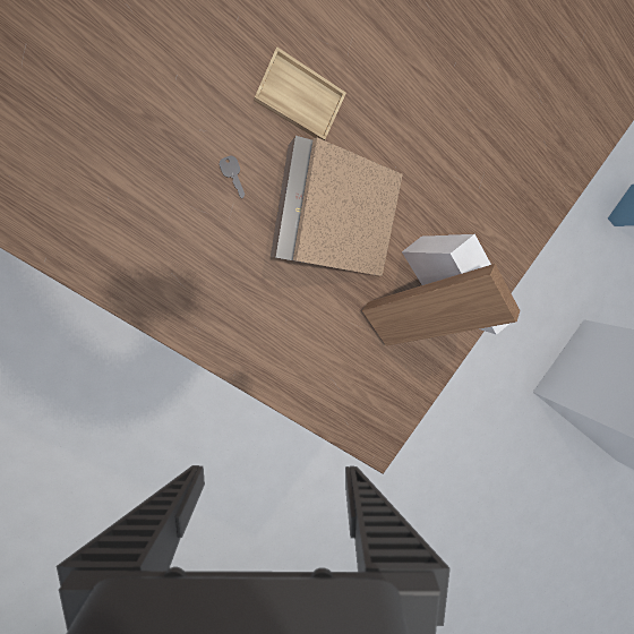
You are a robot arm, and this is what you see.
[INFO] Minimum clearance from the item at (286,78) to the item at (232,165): 6.2 centimeters
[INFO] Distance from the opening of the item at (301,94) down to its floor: 0.8 centimeters
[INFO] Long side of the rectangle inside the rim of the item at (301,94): 7.8 centimeters
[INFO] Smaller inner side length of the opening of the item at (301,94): 4.9 centimeters
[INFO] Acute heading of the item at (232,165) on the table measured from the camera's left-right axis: 69°
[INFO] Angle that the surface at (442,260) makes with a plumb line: 0°
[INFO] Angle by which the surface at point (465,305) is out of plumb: 34°
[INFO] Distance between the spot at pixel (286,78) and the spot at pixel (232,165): 10.9 centimeters
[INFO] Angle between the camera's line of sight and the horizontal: 72°
